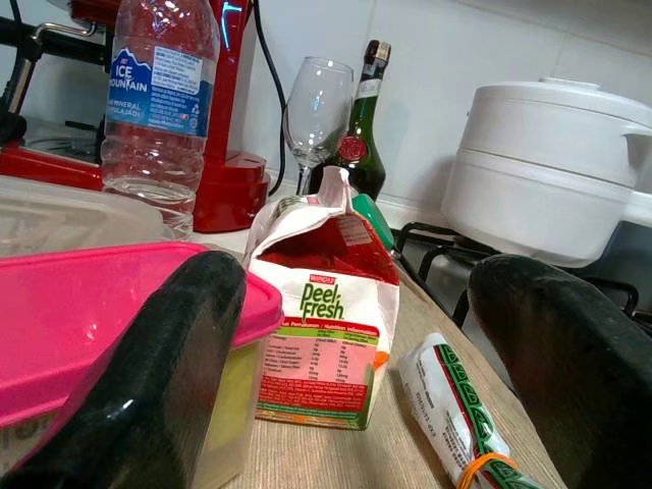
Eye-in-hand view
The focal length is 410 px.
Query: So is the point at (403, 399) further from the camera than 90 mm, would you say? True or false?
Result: true
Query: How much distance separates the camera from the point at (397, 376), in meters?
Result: 0.219 m
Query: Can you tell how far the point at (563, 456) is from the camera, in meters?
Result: 0.072 m
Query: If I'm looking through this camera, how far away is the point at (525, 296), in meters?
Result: 0.078 m
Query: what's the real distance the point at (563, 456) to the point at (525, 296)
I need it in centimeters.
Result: 2.8 cm
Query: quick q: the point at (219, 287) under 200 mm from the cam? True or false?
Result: true
